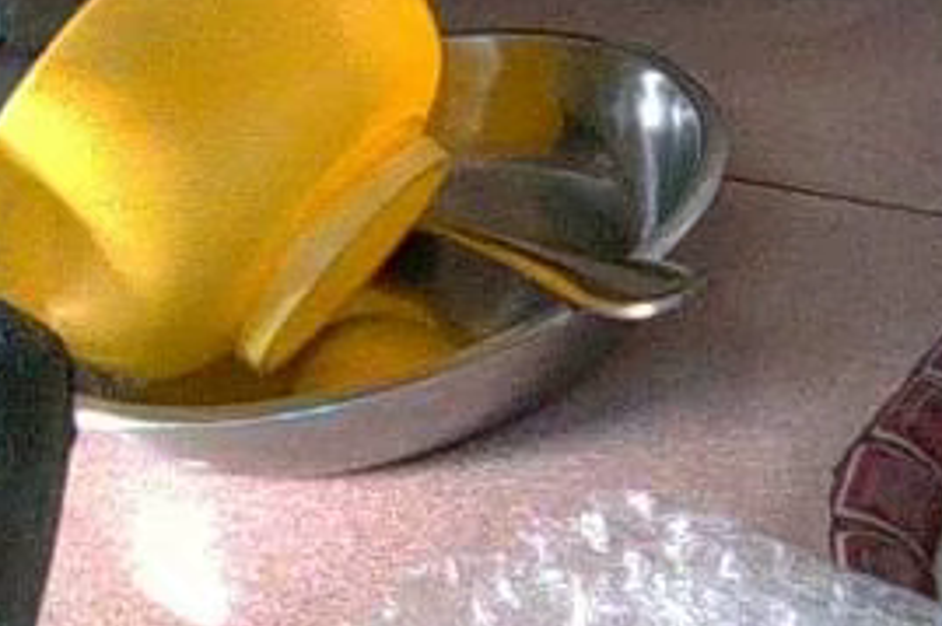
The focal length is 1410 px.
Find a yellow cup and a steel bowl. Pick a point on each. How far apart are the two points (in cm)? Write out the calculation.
Yellow cup: at (187, 127), depth ≈ 24.4 cm
Steel bowl: at (611, 159), depth ≈ 32.2 cm
Difference in the image plane ≈ 8.4 cm
Depth difference = 32.2 - 24.4 = 7.8 cm
Total distance = √(difference in the image plane² + depth difference²) = √(8.4² + 7.8²) = 11.5 cm
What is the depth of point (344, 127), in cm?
25.8
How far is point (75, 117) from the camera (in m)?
0.24
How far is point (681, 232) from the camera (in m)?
0.25
